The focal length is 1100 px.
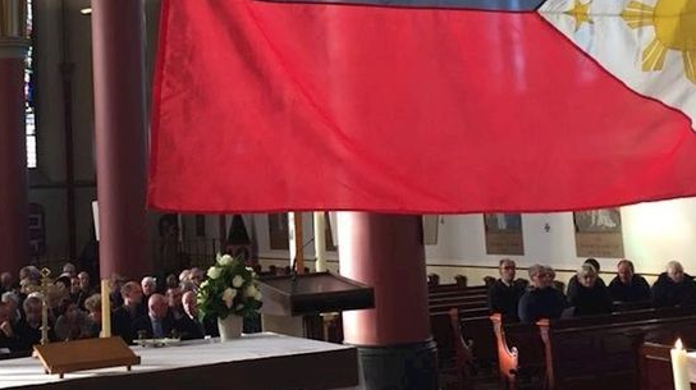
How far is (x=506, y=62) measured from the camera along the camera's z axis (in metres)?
3.99

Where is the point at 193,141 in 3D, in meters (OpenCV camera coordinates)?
(-0.46, -0.16, 3.25)

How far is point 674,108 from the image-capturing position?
415 cm

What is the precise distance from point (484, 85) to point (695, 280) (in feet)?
33.7

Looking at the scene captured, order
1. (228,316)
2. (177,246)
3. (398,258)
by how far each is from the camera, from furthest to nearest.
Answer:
(177,246) > (398,258) > (228,316)

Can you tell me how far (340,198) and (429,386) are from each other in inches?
267

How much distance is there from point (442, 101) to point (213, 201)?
1.02 m

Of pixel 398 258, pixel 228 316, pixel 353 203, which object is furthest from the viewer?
pixel 398 258

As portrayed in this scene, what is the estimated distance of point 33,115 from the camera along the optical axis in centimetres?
2537

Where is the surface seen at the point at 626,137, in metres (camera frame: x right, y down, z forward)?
(1.00, -0.21, 4.08)

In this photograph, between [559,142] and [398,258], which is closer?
[559,142]

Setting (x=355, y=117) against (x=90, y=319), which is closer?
(x=355, y=117)

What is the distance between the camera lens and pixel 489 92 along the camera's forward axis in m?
3.94

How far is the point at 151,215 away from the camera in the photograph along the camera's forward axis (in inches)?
998

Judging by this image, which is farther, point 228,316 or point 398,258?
point 398,258

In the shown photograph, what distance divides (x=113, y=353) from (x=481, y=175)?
6.11ft

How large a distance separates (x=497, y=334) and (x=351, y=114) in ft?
23.4

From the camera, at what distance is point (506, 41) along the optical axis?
13.2 ft

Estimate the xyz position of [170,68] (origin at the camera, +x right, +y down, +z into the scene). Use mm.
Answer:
(-527, -376, 3242)

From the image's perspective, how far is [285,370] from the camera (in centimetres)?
504

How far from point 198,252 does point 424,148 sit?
2278cm

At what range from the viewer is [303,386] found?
16.6 ft

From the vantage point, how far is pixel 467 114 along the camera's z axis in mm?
3881
